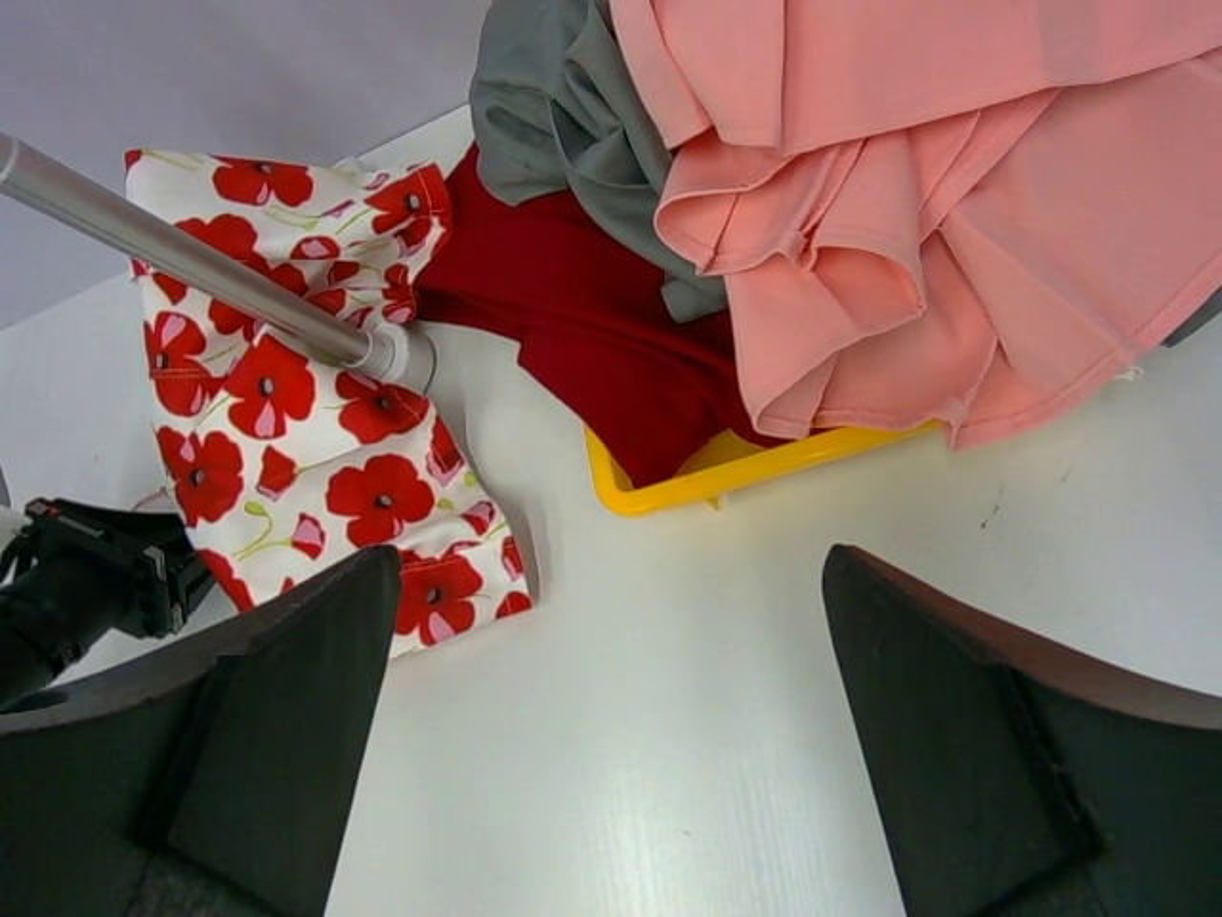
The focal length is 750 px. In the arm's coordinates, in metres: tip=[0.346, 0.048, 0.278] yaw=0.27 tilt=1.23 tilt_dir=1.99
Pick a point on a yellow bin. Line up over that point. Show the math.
Yellow bin: at (732, 467)
Spot straight below the gripper: (815, 659)
Error right in the picture ≈ -0.022 m
Error up in the picture ≈ 0.086 m
Picture right, in the arm's axes = (cos(yaw), sin(yaw)) = (cos(0.27), sin(0.27)) = (0.964, 0.267)
Picture up, in the arm's axes = (-sin(yaw), cos(yaw)) = (-0.267, 0.964)
Move = error right × picture right + error up × picture up = -0.022 × (0.964, 0.267) + 0.086 × (-0.267, 0.964) = (-0.044, 0.077) m
Goal = tip + move = (0.346, 0.048) + (-0.044, 0.077) = (0.302, 0.125) m
Length of the move = √((-0.044)² + 0.077²) = 0.089 m
Lined up before moving (within 0.02 m)? 0.089 ≥ 0.02, so no
